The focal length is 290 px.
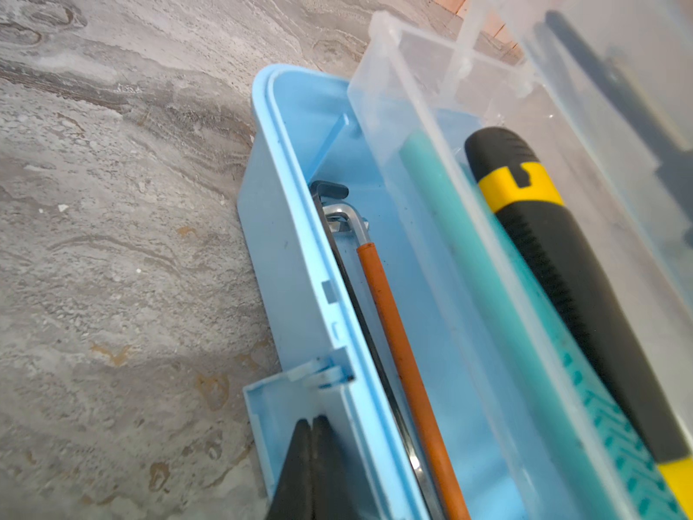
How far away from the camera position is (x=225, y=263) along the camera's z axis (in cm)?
14.9

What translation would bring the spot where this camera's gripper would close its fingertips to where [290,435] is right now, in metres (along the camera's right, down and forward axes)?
(-0.010, 0.012, 0.021)

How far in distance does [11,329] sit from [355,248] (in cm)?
16.4

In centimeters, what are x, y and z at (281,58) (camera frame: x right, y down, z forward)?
(-5.6, -15.7, 24.3)

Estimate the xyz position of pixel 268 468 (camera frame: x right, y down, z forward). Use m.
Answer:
(-0.033, 0.083, 0.119)

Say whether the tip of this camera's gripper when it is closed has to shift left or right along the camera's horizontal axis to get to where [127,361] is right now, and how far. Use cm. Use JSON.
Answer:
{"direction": "left", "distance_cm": 7.9}

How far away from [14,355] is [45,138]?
97mm

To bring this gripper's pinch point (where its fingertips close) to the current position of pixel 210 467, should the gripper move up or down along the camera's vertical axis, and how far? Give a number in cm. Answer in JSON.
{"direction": "down", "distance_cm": 2.7}

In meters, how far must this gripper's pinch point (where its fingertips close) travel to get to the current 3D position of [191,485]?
0.060

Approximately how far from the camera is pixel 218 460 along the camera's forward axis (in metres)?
0.115

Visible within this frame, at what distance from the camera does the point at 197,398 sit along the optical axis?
4.69 inches

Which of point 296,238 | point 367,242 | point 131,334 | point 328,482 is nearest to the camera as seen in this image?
point 328,482

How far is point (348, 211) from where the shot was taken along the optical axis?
0.600 feet

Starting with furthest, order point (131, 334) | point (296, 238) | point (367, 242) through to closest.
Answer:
point (367, 242)
point (131, 334)
point (296, 238)

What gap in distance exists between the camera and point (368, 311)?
0.176m

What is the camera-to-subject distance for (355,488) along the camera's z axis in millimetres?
79

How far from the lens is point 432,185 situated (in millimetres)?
96

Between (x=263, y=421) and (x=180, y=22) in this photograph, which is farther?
(x=180, y=22)

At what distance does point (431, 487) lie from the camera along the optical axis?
0.150 metres

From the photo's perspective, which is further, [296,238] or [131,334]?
[131,334]

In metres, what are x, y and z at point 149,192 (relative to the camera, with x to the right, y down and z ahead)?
(-0.103, -0.033, 0.142)

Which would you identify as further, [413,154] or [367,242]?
[367,242]

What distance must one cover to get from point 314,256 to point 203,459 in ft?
0.307

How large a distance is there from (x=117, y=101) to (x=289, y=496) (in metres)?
0.198

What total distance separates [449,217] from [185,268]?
12.1cm

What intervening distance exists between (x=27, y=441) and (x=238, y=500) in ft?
0.258

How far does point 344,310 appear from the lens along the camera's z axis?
8.9 centimetres
